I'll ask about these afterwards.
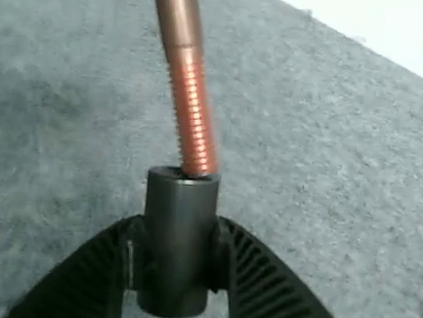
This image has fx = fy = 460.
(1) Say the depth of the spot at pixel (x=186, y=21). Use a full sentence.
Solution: In this image, the depth of the spot at pixel (x=186, y=21) is roughly 11.6 cm.
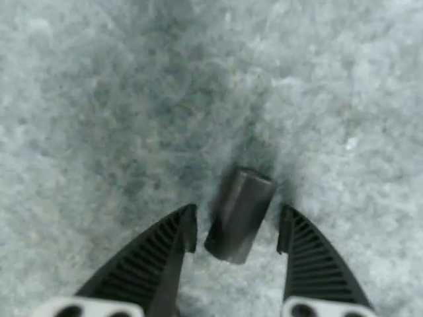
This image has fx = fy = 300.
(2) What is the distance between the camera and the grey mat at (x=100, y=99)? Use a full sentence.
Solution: The camera is separated from the grey mat at (x=100, y=99) by 13.0 cm.
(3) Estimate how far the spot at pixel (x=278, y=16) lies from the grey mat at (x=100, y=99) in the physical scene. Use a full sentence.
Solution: A straight line from the grey mat at (x=100, y=99) to the spot at pixel (x=278, y=16) would be 8.2 cm long.
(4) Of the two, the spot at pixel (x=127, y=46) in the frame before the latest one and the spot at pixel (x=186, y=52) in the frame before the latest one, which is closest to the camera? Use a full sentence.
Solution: Measured from the camera, the closer of the spot at pixel (x=127, y=46) in the frame before the latest one and the spot at pixel (x=186, y=52) in the frame before the latest one is the spot at pixel (x=186, y=52) in the frame before the latest one.
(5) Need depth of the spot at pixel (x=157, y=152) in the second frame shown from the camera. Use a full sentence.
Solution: The spot at pixel (x=157, y=152) in the second frame shown has a depth from the camera of 12.8 cm.
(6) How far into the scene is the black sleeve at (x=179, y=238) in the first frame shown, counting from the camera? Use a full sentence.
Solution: The black sleeve at (x=179, y=238) in the first frame shown is at a depth of 11.8 cm.
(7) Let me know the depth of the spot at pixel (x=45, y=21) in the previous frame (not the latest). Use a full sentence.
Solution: Along the camera's viewing axis, the spot at pixel (x=45, y=21) in the previous frame (not the latest) is 37.4 cm out.
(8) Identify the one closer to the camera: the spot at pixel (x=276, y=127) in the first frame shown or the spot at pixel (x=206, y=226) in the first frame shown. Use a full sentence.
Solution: Of the spot at pixel (x=276, y=127) in the first frame shown and the spot at pixel (x=206, y=226) in the first frame shown, the shallower in depth is the spot at pixel (x=206, y=226) in the first frame shown.
